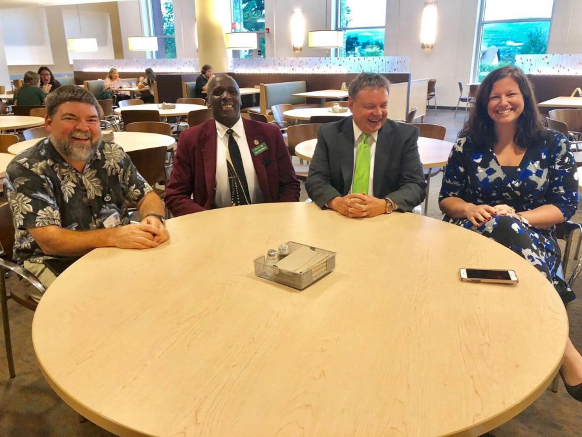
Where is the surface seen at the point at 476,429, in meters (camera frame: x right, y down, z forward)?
(0.33, 0.37, 0.80)

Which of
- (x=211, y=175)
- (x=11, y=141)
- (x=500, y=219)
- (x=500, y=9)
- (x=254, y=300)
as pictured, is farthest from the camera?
(x=500, y=9)

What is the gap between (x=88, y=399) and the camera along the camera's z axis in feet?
2.85

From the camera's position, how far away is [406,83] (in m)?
7.07

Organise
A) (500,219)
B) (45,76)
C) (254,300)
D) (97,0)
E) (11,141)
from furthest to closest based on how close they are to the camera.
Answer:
1. (97,0)
2. (45,76)
3. (11,141)
4. (500,219)
5. (254,300)

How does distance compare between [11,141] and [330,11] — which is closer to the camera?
[11,141]

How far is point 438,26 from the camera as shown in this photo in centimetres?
1157

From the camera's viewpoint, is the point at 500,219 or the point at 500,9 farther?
the point at 500,9

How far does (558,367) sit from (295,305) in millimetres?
606

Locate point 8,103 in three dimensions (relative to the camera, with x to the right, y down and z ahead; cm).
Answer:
(-613, -249, 990)

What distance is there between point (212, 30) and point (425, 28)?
544cm

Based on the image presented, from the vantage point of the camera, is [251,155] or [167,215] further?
[167,215]

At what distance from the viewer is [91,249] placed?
5.35ft

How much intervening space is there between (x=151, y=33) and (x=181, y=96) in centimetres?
884

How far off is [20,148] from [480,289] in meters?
3.26

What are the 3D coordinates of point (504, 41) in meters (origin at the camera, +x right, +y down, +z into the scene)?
(5.28, -4.39, 11.29)

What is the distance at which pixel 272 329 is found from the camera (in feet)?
3.56

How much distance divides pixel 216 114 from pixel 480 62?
36.5 ft

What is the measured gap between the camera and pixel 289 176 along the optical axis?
2449 mm

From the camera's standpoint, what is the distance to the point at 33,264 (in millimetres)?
1823

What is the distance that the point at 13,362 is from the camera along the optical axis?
7.36ft

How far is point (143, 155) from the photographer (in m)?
2.96

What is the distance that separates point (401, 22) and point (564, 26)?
151 inches
